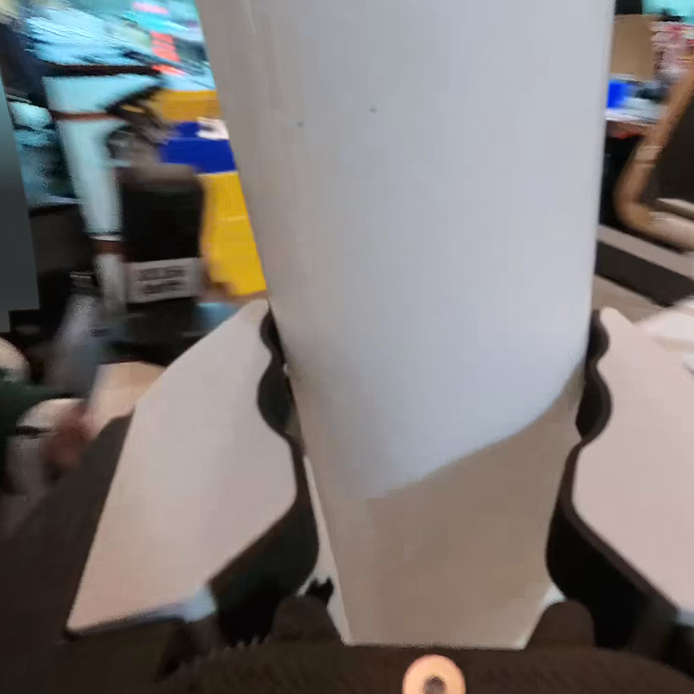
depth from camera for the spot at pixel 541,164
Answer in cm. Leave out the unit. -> 7.6
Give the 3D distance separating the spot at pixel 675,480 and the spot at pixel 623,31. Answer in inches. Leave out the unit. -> 90.8
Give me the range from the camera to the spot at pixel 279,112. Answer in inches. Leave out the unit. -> 3.1
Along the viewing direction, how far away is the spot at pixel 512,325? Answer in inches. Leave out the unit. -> 3.5
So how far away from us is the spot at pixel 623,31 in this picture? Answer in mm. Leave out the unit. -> 1757
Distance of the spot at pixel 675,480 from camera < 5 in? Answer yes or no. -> Yes.
